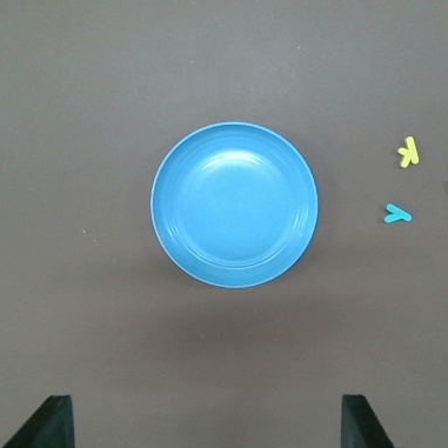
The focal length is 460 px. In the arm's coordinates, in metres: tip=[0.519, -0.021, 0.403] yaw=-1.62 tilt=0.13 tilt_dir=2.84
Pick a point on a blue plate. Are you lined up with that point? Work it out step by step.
Blue plate: pixel (234, 205)
Going straight down, the gripper lands at: (239, 215)
Gap right in the image ≈ -0.006 m
Gap up in the image ≈ 0.012 m
Image right, in the arm's axes = (cos(yaw), sin(yaw)) = (cos(-1.62), sin(-1.62)) = (-0.049, -0.999)
Image up, in the arm's axes = (-sin(yaw), cos(yaw)) = (0.999, -0.049)
Move = gap right * image right + gap up * image up = -0.006 * (-0.049, -0.999) + 0.012 * (0.999, -0.049) = (0.012, 0.005) m
Goal = tip + move = (0.519, -0.021) + (0.012, 0.005) = (0.531, -0.016) m
Distance to move = sqrt(0.012^2 + 0.005^2) = 0.013 m
Lined up (within 0.02 m)? 0.013 < 0.02, so yes
